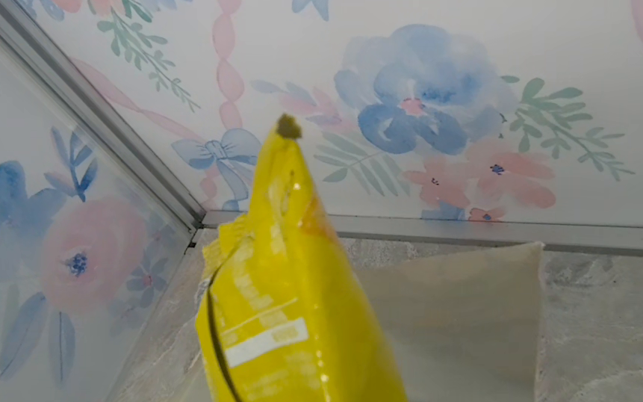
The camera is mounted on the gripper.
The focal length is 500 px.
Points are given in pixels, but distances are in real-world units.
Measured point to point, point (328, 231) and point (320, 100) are 0.400 m apart.
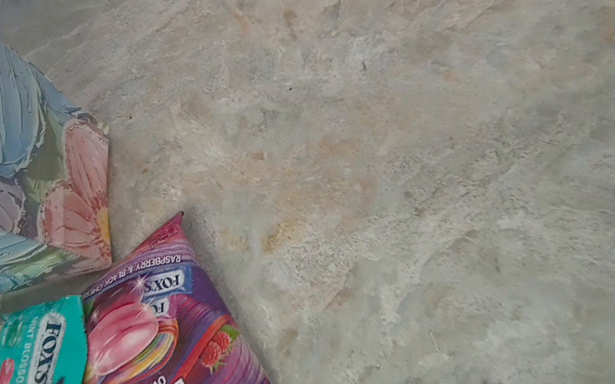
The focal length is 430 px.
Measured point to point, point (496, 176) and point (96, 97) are 0.324 m apart.
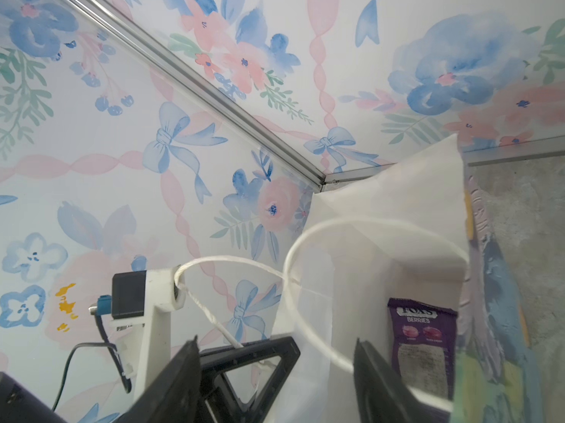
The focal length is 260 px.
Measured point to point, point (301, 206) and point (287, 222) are 0.065 m apart.
